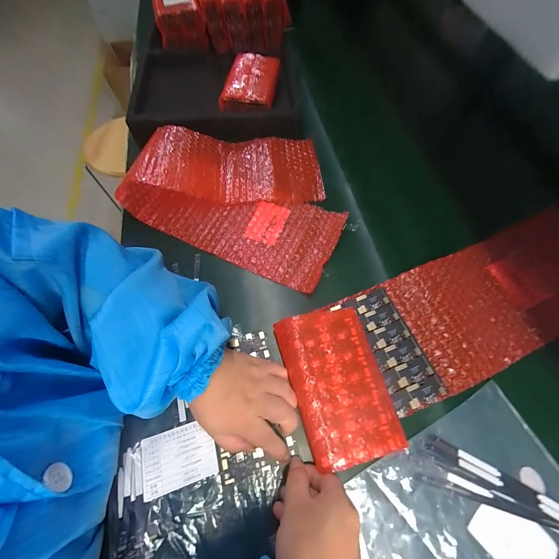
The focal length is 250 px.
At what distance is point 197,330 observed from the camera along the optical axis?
0.691ft

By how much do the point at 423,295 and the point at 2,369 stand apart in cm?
39.0

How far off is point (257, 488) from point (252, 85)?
0.576 meters

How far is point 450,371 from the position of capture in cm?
28.0

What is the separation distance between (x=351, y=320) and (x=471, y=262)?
20.6 cm

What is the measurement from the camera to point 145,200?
1.266 feet

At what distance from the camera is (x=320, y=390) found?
24.9cm

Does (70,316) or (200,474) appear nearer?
(70,316)

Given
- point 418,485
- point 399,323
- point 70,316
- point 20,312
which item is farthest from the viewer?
point 399,323

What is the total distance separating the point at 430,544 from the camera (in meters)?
0.222

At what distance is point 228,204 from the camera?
38.0cm

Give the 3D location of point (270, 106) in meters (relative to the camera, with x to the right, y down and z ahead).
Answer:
(-0.016, -0.307, 0.447)

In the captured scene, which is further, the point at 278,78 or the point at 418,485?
the point at 278,78

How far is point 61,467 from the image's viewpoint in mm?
176

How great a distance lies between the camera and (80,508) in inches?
7.00

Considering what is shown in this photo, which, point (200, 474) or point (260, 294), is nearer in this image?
point (200, 474)

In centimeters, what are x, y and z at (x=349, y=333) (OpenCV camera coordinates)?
(7.9, 6.1, 28.5)

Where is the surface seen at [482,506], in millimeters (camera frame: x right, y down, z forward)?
(187, 209, 231)

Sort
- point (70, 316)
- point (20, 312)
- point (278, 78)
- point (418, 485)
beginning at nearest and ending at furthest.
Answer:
point (20, 312) → point (70, 316) → point (418, 485) → point (278, 78)

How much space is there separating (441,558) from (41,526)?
0.305m

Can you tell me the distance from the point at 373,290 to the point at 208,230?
24.2 centimetres

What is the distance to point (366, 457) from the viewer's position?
23.1cm

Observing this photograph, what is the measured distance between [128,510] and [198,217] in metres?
0.335
